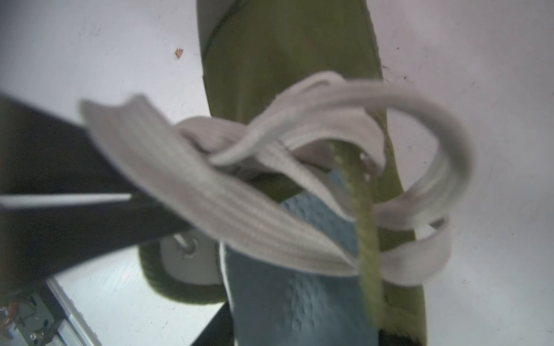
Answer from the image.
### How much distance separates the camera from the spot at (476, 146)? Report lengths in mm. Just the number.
137

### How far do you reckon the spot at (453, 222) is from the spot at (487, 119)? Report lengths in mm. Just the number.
71

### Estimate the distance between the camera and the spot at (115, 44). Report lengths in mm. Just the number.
223

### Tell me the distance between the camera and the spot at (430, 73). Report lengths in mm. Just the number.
144

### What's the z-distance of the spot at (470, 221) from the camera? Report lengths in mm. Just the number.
138

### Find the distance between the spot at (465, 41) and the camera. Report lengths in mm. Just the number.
139

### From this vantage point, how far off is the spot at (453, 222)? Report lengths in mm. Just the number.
141

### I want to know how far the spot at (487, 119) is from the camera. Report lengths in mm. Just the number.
135

